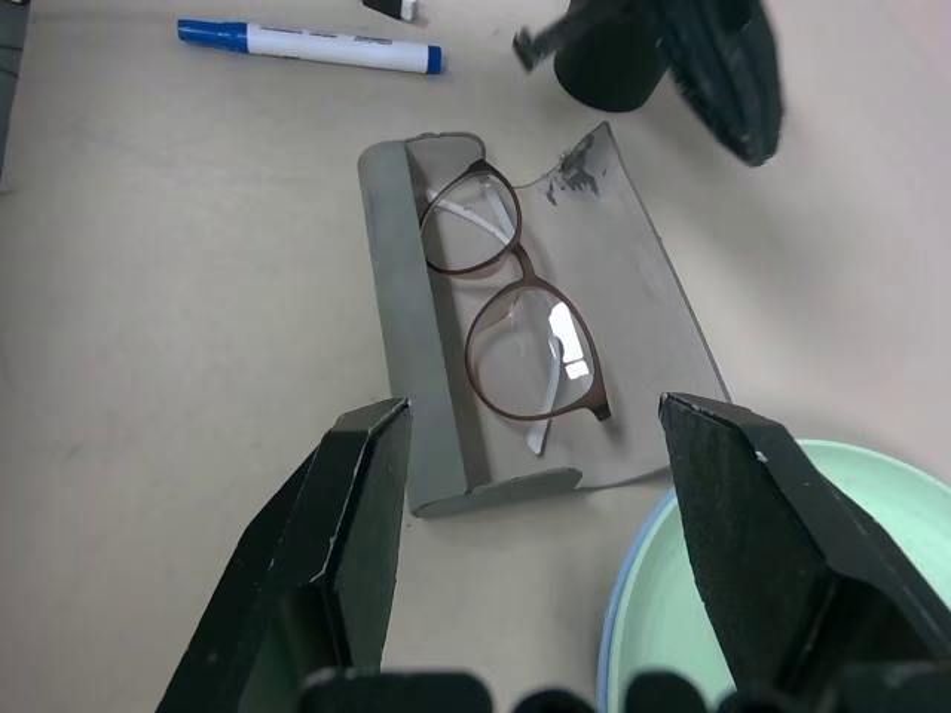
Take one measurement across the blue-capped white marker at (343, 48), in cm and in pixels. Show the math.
Actual size ≈ 12.4 cm
Endpoints: (179, 30), (442, 60)
Apparent size = √((442 − 179)² + (60 − 30)²) = 265 px
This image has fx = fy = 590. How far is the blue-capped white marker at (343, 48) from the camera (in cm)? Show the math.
Distance from the camera = focal length × actual size / apparent size = 590 × 12.4 / 265 = 27.6 cm
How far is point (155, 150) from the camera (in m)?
0.252
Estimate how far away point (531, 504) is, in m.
0.221
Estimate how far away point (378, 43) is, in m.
0.286
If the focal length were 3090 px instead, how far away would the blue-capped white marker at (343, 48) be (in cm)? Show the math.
Distance from the camera = focal length × actual size / apparent size = 3090 × 12.4 / 265 = 144.6 cm
